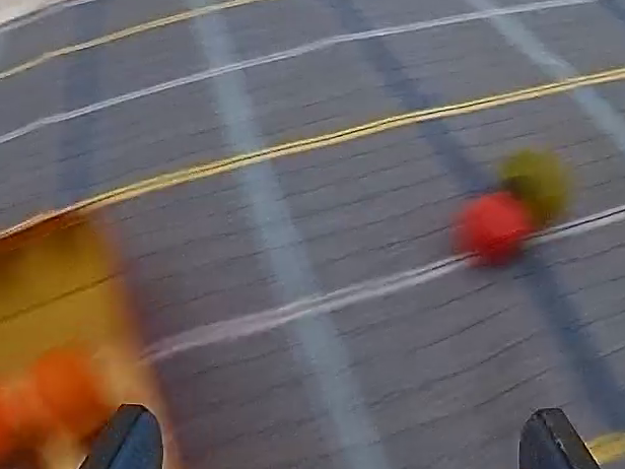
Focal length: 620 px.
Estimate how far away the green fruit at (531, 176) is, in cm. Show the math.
Actual size ≈ 3.6 cm
Edges: (512, 154), (564, 213)
Apparent size = √((564 - 512)² + (213 - 154)²) = 79 px
Depth = focal length · actual size / apparent size = 620 · 3.6 / 79 = 28.3 cm
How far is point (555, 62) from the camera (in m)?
0.383
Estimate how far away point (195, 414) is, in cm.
23.5
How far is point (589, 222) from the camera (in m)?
0.285
